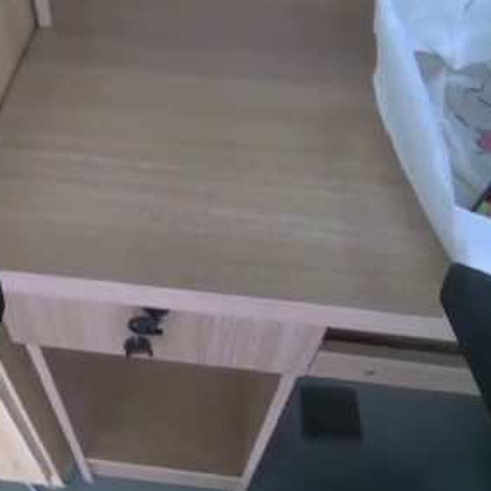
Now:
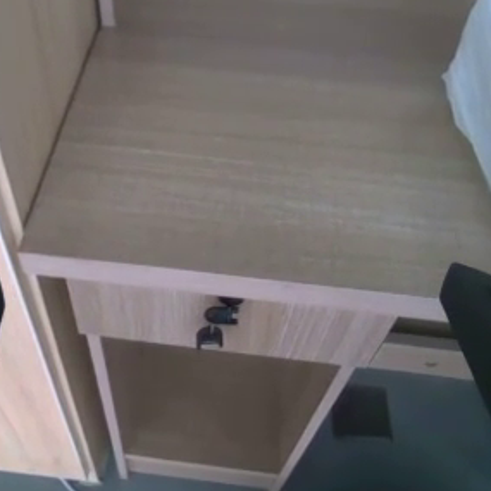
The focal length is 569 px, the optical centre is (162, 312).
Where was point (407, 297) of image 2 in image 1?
[332, 307]
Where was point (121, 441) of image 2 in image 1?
[80, 446]
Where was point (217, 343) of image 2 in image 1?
[147, 352]
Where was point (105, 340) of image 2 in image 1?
[45, 349]
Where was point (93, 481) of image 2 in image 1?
[57, 485]
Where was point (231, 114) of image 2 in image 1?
[164, 117]
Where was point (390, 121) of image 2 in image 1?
[327, 124]
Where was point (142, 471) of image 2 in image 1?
[106, 474]
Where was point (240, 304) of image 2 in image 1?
[165, 314]
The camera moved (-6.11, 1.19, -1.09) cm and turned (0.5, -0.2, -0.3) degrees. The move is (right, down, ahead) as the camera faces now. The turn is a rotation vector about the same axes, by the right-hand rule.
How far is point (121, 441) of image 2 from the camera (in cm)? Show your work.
In image 1: (80, 446)
Lens distortion: small
Corrected for the turn = (80, 446) rotated by (-0.5, 0.2, 0.3) degrees = (81, 451)
Shift in x = 81 - 121 = -40 px
Pixels from centre = 81 - 162 = -81 px
Depth = (focal length * move right - pixels from centre * move ahead) / shift = (569 * (-6.11) - (-81) * (-1.09)) / (-40) = (-3476.59 - 88.29) / (-40) = -3564.88 / (-40) = 89.1 cm
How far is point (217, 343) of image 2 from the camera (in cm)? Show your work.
In image 1: (147, 352)
Lens distortion: small
Corrected for the turn = (147, 352) rotated by (-0.5, 0.2, 0.3) degrees = (149, 357)
Shift in x = 149 - 217 = -68 px
Pixels from centre = 149 - 162 = -13 px
Depth = (focal length * move right - pixels from centre * move ahead) / shift = (569 * (-6.11) - (-13) * (-1.09)) / (-68) = (-3476.59 - 14.17) / (-68) = -3490.76 / (-68) = 51.3 cm
